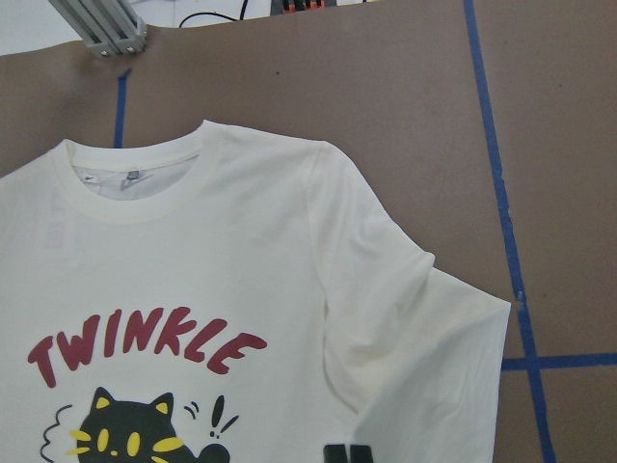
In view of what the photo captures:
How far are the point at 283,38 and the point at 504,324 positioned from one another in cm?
38.2

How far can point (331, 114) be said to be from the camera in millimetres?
475

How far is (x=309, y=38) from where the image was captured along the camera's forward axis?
506mm

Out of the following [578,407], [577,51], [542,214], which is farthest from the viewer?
[577,51]

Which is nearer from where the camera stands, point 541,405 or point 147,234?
point 541,405

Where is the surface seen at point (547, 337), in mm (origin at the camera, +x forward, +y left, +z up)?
(383, -204, -92)

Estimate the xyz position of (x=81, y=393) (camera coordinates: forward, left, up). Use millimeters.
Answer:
(420, 215, -154)

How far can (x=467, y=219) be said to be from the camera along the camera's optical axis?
0.422 m

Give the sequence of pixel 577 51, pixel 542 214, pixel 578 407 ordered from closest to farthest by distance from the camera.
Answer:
pixel 578 407, pixel 542 214, pixel 577 51

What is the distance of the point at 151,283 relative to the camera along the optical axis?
17.61 inches

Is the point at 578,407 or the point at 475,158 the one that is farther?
the point at 475,158

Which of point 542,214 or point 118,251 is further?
point 118,251

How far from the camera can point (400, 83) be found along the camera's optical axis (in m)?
0.473

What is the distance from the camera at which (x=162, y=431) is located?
0.403 metres

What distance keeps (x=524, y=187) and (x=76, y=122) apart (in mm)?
491

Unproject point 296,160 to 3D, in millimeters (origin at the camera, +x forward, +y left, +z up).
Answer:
(461, 14, 72)

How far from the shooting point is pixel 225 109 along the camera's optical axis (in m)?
0.495

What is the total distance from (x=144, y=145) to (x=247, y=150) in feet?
0.396

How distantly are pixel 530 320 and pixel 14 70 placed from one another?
64.6 centimetres

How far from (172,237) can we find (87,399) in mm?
171

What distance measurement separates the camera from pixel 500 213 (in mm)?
419

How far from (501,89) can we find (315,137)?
19.6 centimetres

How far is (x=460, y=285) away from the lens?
1.322ft
